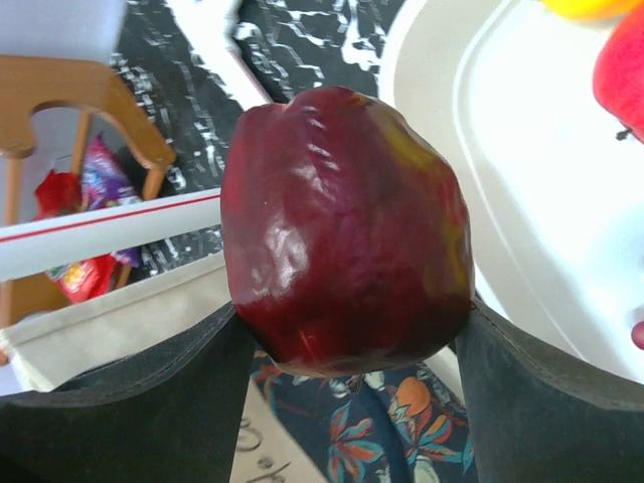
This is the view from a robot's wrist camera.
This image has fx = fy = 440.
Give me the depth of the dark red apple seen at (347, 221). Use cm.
9.9
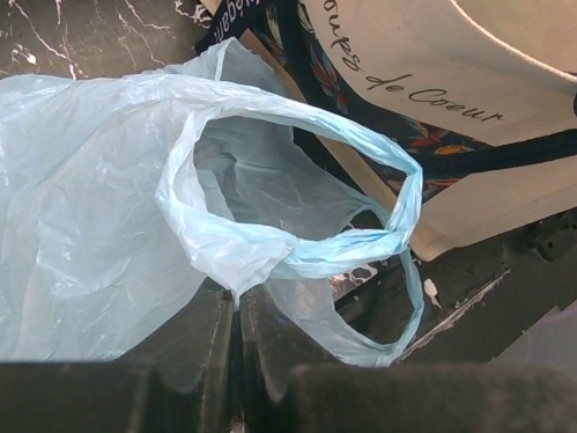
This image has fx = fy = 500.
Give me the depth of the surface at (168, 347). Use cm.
8.3
